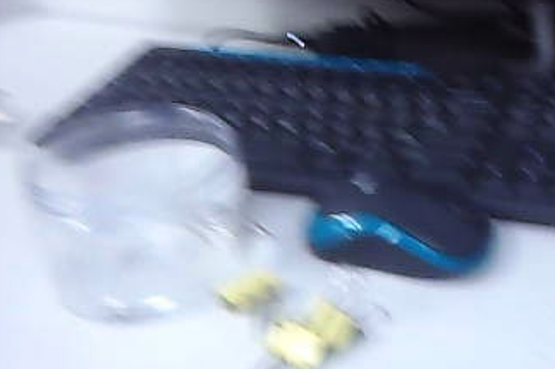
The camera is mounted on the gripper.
If the camera swivels sideways, in which direction, right or left, is the mouse lost before it is ever centred? left
If this photo were flipped upside down, would the mouse appear above the yellow clip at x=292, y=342? no
